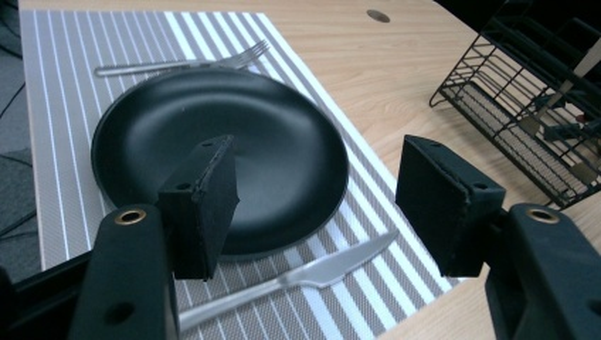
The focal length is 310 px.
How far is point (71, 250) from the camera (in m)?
0.207
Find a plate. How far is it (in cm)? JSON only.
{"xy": [193, 105], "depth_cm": 30.6}
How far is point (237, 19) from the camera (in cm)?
45.0
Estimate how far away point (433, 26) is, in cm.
64.3
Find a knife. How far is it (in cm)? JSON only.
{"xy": [318, 274], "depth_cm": 23.6}
